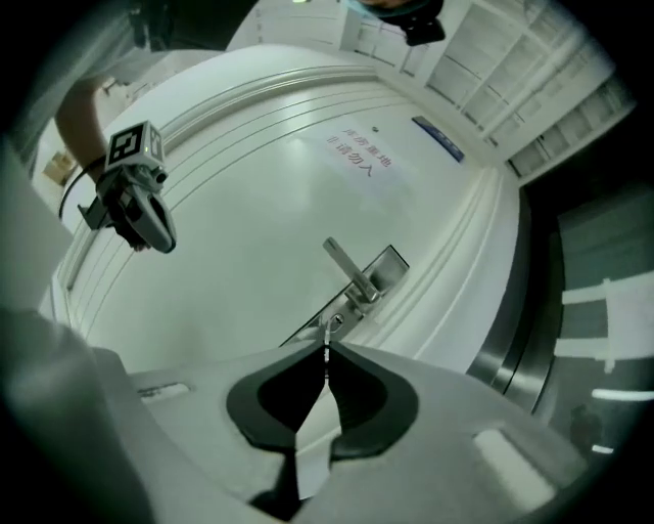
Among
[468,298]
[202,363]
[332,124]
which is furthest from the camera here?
[332,124]

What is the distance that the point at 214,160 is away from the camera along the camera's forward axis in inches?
12.91

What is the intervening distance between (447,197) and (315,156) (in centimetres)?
42.2

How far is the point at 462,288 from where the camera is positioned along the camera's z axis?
280 millimetres

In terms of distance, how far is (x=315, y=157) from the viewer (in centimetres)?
36.2

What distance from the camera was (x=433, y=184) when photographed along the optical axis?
15.74 inches

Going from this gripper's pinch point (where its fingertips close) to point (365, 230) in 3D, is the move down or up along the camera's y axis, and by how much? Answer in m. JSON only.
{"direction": "up", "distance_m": 0.124}

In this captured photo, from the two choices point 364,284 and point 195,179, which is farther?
point 195,179

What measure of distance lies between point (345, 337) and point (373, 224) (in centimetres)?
24.9

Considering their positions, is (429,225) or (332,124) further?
(332,124)

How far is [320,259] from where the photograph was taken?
1.026ft

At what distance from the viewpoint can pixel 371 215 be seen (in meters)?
0.347

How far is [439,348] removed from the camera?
0.254m

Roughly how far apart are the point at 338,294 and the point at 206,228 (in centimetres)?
32.6

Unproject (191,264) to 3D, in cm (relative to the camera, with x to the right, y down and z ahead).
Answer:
(-29.7, 0.5, 27.3)

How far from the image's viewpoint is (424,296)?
28.2 cm

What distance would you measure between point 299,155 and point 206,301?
416 millimetres

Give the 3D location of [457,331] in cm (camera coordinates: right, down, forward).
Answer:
(29.1, 15.4, 26.8)

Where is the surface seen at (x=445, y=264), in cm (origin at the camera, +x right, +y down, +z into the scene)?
(27.0, 0.5, 30.4)

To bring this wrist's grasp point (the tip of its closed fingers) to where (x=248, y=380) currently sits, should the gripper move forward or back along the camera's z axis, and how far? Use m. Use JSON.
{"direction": "back", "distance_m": 0.052}

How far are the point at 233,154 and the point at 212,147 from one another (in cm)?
9.7

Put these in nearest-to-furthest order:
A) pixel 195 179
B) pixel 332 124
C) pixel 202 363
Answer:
pixel 202 363 → pixel 195 179 → pixel 332 124

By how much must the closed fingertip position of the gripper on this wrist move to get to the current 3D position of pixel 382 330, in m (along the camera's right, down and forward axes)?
(0.111, 0.075, 0.162)

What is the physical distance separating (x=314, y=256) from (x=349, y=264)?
93 mm

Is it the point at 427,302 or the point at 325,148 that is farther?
the point at 325,148

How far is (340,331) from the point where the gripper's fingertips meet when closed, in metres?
0.190

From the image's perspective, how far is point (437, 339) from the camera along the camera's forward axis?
0.251 meters
